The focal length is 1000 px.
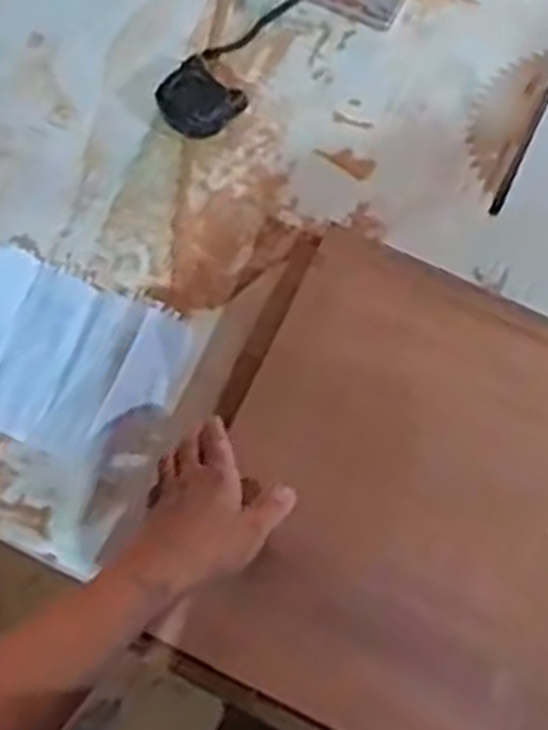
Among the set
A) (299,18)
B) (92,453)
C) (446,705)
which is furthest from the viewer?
(299,18)

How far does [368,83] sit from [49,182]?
314 millimetres

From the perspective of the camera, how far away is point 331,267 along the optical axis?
825mm

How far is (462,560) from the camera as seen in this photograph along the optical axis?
2.533 ft

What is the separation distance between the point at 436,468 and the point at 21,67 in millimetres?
549

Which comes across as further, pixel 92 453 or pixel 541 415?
pixel 92 453

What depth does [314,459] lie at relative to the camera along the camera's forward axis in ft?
2.604

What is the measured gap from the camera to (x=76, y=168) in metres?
0.930

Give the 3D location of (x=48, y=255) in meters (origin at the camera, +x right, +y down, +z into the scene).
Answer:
(-0.203, -0.100, 0.912)

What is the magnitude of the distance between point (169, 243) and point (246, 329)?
0.360ft

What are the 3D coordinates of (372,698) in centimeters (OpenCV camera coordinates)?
(7.5, 24.6, 77.3)

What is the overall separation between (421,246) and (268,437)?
22.8 centimetres

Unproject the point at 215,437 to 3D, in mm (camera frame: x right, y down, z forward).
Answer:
(-43, 54, 772)

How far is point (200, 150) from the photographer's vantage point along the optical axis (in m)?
0.919

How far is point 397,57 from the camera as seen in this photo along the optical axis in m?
0.936

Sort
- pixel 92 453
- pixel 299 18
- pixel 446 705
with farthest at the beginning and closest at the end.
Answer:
pixel 299 18 → pixel 92 453 → pixel 446 705

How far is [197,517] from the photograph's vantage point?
694 mm

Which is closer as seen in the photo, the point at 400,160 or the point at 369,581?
the point at 369,581

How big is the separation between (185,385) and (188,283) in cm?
9.0

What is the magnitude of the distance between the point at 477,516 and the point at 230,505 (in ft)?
0.641

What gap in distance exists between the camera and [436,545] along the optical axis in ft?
2.547

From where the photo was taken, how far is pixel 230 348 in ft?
2.833
